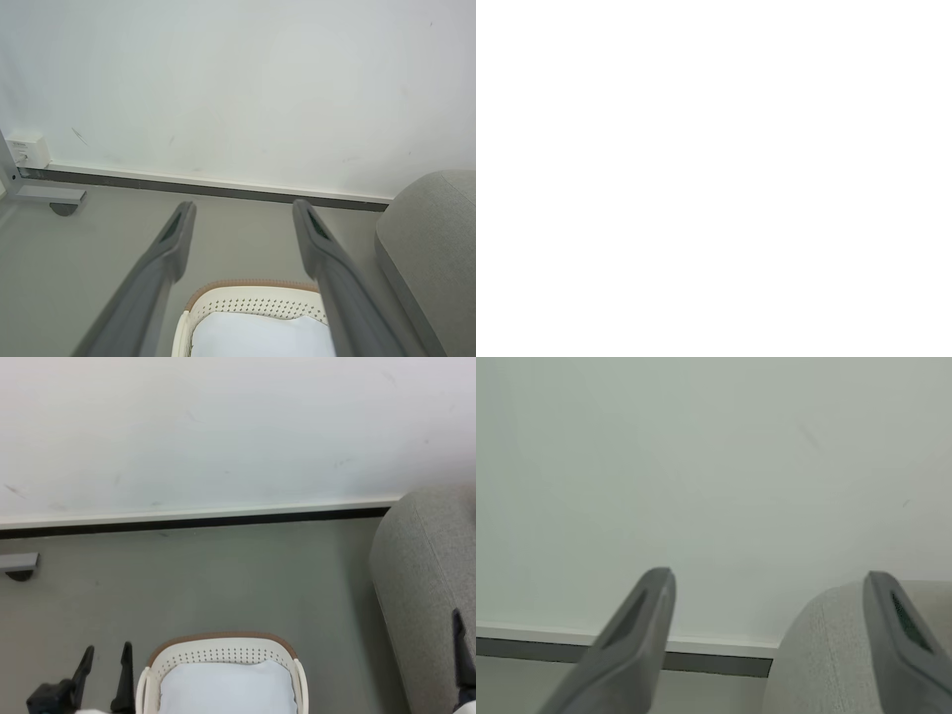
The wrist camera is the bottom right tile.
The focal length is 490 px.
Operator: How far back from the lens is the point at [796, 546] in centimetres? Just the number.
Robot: 73.2
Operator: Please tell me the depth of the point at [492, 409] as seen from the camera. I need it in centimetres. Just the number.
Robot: 69.0
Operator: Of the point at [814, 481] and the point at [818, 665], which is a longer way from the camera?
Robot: point at [814, 481]
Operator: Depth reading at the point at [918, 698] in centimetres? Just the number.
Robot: 7.5
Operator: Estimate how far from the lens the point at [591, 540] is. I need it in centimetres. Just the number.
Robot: 75.8
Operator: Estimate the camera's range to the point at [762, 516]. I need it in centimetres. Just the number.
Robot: 71.7
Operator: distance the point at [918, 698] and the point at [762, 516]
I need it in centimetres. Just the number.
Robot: 64.6
